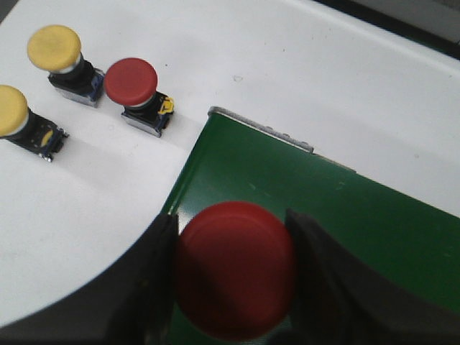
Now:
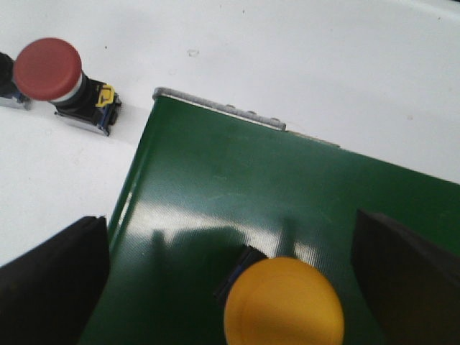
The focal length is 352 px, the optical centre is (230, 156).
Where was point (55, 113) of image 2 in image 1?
[122, 113]
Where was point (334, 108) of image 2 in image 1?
[351, 140]
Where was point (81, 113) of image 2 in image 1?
[146, 117]
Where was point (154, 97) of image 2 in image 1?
[209, 113]
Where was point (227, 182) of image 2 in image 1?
[260, 188]
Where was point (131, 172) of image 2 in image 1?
[185, 171]
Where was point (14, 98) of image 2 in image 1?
[89, 97]
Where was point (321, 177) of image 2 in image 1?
[336, 195]
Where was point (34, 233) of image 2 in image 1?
[90, 210]
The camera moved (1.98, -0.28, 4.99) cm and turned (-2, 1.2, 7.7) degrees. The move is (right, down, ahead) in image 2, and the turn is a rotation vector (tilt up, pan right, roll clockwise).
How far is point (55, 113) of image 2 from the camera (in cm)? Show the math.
Same point in image 1: (122, 113)
Lens distortion: small
Without the rotation = (122, 113) rotated by (2, -1.2, -7.7) degrees = (108, 116)
Parallax in x = 108 - 55 = 53 px
Pixels from centre = 108 - 230 = -122 px
Depth = (focal length · move right - pixels from centre · move ahead) / parallax = (352 · 1.98 - (-122) · 4.99) / 53 = (696.96 - (-608.78)) / 53 = 1305.74 / 53 = 24.6 cm
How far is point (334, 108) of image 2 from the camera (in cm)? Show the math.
Same point in image 1: (351, 140)
Lens distortion: small
Without the rotation = (351, 140) rotated by (2, -1.2, -7.7) degrees = (339, 112)
Parallax in x = 339 - 334 = 5 px, too small to triangulate
Estimated depth ≈ 28.2 cm
